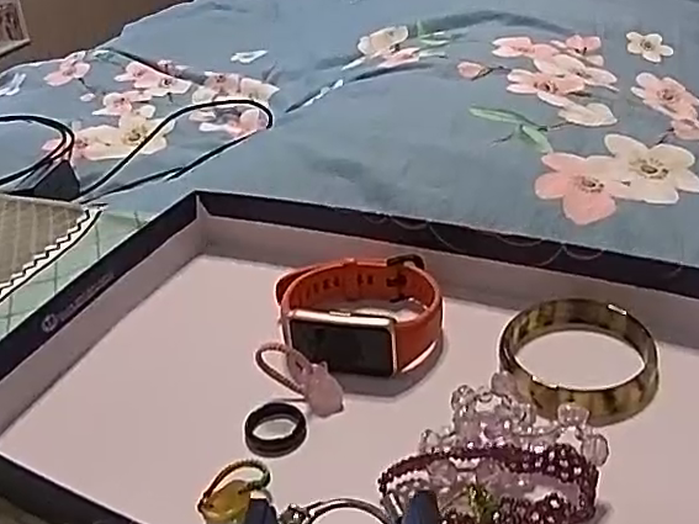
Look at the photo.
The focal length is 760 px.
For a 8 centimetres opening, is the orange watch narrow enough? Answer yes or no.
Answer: Yes
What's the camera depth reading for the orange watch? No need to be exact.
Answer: 28 centimetres
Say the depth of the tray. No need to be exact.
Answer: 29 centimetres
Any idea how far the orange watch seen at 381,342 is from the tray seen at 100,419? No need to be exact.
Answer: 12 centimetres
